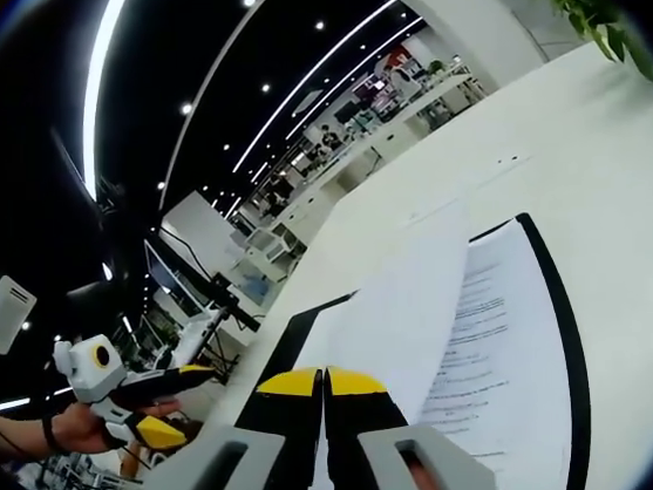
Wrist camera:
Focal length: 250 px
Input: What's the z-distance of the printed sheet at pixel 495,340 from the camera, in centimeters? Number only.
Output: 15.6
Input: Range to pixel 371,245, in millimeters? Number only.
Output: 517
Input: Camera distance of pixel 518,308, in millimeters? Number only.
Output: 157
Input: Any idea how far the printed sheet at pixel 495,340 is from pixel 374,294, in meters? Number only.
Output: 0.209
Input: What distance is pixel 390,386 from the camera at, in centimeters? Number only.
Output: 20.3
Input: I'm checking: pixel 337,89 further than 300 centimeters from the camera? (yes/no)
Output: Yes.
